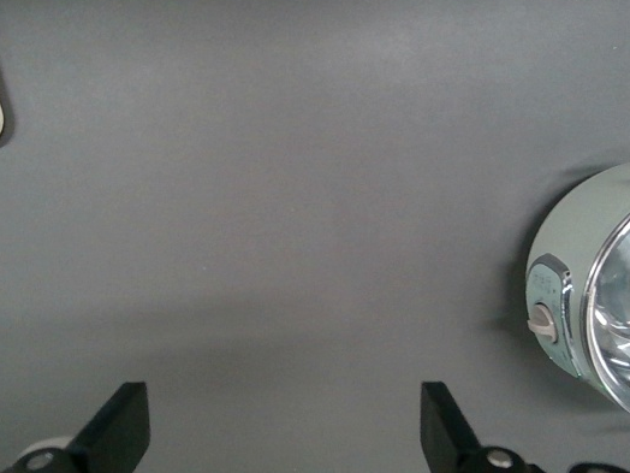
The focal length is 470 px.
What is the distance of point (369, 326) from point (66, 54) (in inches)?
18.28

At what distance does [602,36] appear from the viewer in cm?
49.3

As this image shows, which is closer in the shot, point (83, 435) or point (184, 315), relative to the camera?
point (83, 435)

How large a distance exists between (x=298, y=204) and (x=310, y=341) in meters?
0.166

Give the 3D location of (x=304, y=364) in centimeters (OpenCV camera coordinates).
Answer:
(-1.3, 15.5, 56.8)

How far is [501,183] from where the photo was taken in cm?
52.3

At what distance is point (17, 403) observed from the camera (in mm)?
584

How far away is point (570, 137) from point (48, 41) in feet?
1.927

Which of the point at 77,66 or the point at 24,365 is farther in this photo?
the point at 24,365

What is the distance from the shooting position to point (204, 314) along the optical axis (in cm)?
55.9

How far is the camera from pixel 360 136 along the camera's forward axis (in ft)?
1.699

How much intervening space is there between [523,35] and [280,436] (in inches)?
21.42

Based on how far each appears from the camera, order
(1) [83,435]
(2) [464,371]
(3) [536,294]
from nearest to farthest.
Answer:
(1) [83,435] → (3) [536,294] → (2) [464,371]

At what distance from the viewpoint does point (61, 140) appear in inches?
20.68

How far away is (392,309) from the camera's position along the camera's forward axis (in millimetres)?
553

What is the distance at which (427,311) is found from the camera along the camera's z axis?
552mm

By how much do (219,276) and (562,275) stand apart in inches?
14.24

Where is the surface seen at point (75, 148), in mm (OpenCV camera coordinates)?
(-276, -101, 526)

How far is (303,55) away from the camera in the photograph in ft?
1.652

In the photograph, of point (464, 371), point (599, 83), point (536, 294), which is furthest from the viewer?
point (464, 371)

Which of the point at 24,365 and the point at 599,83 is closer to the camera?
the point at 599,83

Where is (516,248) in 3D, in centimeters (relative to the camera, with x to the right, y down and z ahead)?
(23.1, 1.4, 53.6)

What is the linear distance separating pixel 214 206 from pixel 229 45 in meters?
0.178
